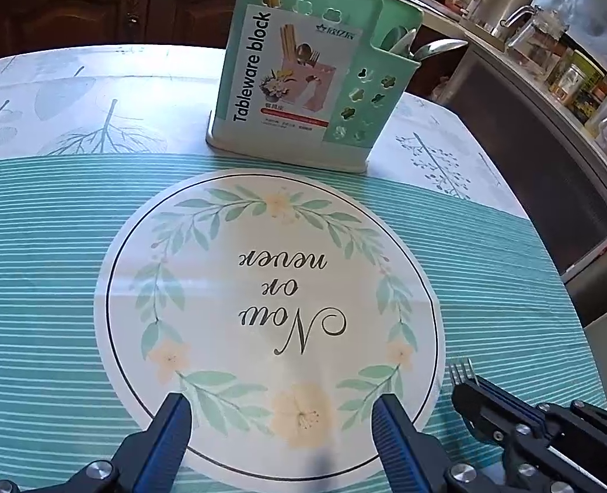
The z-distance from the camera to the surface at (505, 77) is 68 cm.
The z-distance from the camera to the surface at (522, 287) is 30 cm.
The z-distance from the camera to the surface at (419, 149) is 39 cm.
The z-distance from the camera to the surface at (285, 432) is 15 cm.
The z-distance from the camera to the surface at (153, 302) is 18 cm.
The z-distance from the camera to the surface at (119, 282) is 18 cm.
